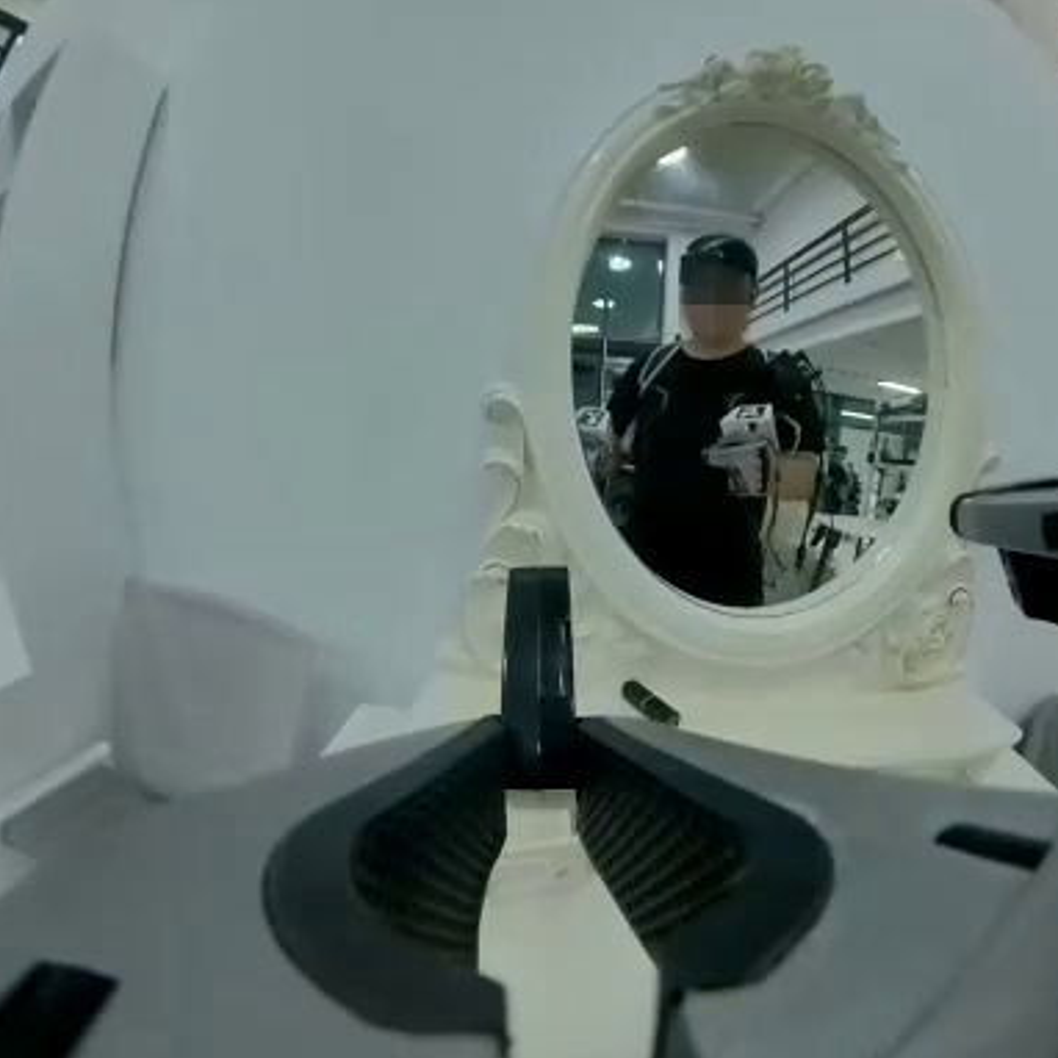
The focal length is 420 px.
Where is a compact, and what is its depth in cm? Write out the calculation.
Pixel: (535, 646)
Opposite edges: (540, 566), (540, 787)
Size in pixels = 787 - 566 = 221 px
Physical size ~ 6.4 cm
Distance = focal length * physical size / size in pixels = 420 * 6.4 / 221 = 12.2 cm
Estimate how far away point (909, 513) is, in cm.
39.9
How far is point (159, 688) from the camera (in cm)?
51.1
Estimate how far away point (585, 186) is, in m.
0.34
